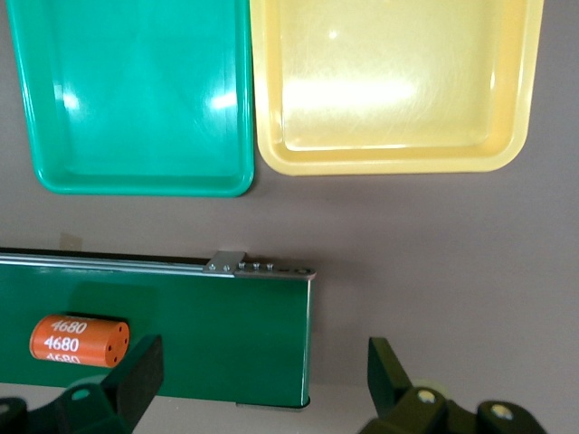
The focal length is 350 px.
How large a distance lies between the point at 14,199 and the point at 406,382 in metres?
0.501

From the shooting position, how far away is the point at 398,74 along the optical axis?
0.359 meters

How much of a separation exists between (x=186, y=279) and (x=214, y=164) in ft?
0.433

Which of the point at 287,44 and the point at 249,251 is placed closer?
the point at 287,44

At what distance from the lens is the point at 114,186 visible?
392 mm

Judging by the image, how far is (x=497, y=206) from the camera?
0.380 metres

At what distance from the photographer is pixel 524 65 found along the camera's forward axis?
1.066ft

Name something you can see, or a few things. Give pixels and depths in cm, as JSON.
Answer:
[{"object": "conveyor belt", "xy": [181, 308], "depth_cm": 36.7}]

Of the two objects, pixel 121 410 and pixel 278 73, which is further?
pixel 278 73

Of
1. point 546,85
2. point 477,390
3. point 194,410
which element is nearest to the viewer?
point 546,85

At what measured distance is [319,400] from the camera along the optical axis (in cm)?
45.5

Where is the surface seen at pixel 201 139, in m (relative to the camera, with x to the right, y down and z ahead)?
(-0.102, -0.089, 0.392)

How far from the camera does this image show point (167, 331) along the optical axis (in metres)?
0.375

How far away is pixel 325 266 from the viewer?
1.354ft

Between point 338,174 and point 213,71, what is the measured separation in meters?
0.173

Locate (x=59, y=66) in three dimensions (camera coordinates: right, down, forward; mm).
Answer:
(-261, -171, 388)

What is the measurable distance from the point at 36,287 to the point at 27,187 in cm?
13.1

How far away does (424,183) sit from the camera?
1.251ft
